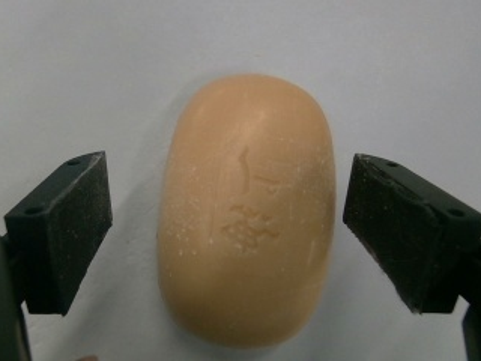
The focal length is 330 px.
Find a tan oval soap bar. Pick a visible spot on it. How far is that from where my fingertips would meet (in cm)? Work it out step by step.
Where the fingertips would meet: at (222, 166), depth ≈ 10.8 cm
Tan oval soap bar: at (245, 221), depth ≈ 10.1 cm
Forward = object depth − fingertip depth = 10.1 − 10.8 = -0.7 cm
Right of the fingertips ≈ 0.7 cm
Down from the fingertips ≈ 1.7 cm
Total distance = √(forward² + right² + down²) = √((-0.7)² + 0.7² + 1.7²) = 2.0 cm
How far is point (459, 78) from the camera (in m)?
0.140
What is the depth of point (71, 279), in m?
0.080
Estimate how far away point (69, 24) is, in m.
0.137
